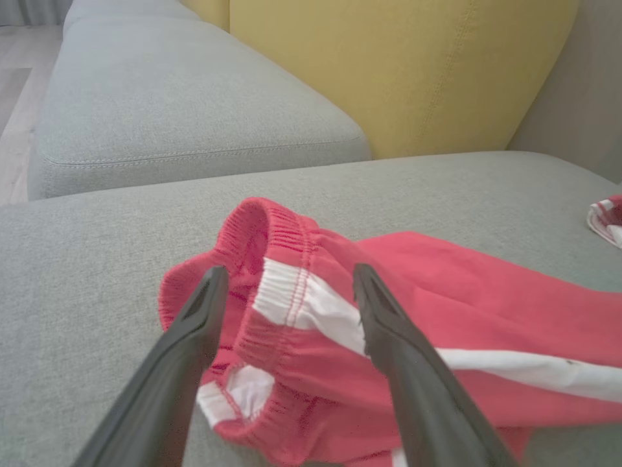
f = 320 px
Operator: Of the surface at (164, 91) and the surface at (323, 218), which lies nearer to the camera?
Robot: surface at (323, 218)
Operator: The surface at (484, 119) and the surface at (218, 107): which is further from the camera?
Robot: surface at (484, 119)
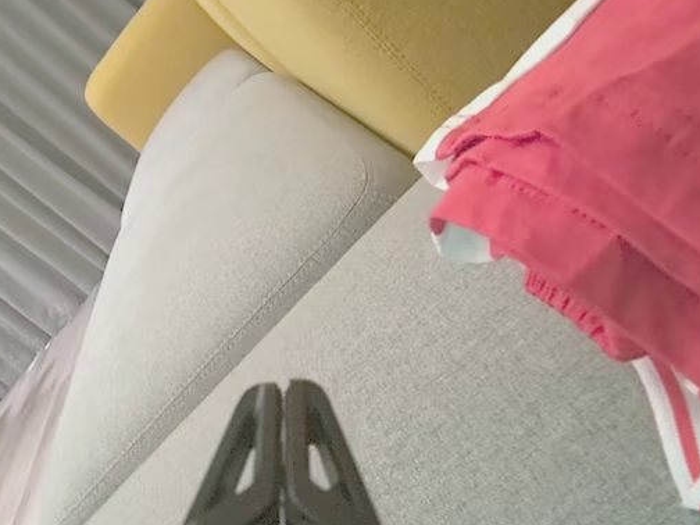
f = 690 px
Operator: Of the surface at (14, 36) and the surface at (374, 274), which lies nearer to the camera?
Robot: surface at (374, 274)
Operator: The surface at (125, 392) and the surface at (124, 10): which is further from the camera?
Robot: surface at (124, 10)
